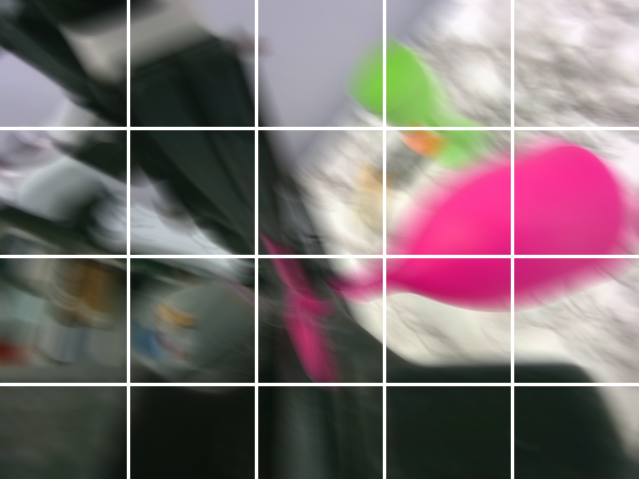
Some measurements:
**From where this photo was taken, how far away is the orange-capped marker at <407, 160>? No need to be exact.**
Its depth is about 60 cm.

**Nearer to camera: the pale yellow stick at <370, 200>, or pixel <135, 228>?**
Pixel <135, 228> is in front.

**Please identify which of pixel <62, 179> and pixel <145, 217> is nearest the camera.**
Looks like pixel <62, 179>.

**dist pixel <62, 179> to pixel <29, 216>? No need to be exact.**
About 11 cm, straight-line.

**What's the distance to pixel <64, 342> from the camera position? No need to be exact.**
The camera is 209 cm from pixel <64, 342>.

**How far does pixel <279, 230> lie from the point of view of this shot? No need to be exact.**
Pixel <279, 230> sits about 19 cm away.

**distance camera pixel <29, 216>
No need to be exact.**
I'd say 44 cm.

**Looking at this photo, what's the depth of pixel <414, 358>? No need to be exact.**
Approximately 49 cm.

